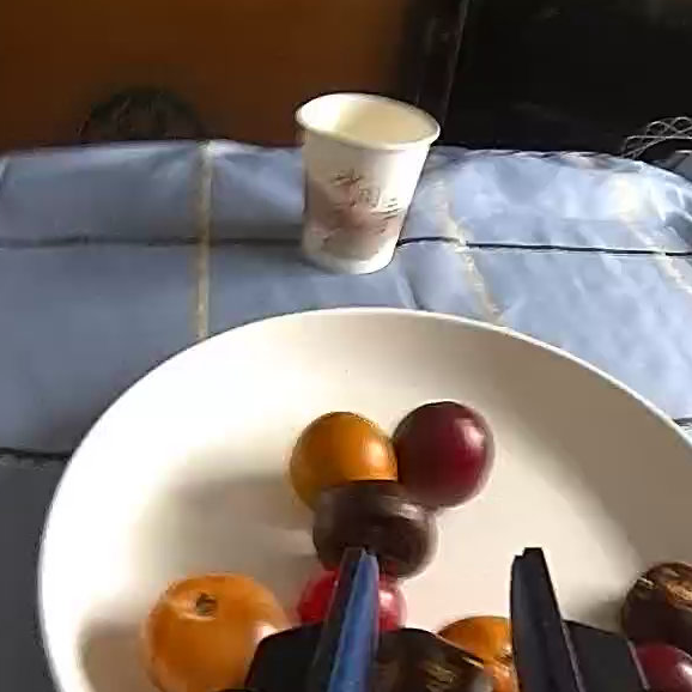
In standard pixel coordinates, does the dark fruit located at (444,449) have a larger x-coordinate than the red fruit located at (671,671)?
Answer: no
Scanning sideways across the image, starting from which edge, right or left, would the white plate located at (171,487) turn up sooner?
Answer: left
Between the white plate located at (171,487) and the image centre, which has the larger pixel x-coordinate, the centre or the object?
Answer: the centre
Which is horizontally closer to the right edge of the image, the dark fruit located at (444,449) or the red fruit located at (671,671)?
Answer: the red fruit
